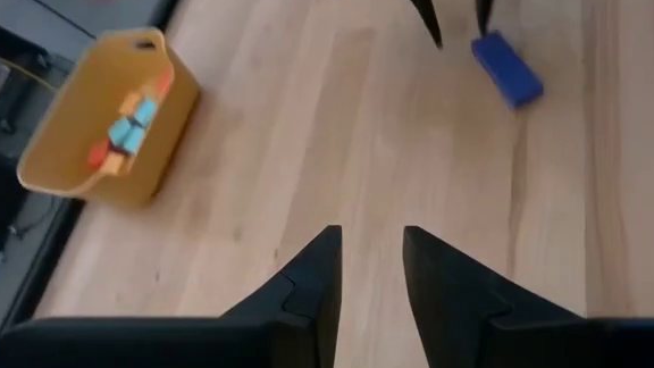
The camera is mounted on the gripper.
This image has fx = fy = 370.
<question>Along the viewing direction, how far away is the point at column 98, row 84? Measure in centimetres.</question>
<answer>47.5 centimetres</answer>
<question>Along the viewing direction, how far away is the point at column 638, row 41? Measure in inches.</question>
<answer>11.2 inches</answer>
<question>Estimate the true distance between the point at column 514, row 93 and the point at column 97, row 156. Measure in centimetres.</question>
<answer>45.9 centimetres</answer>
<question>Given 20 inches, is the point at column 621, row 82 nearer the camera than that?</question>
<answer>yes</answer>
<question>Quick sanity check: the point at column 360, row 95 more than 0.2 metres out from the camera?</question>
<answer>yes</answer>
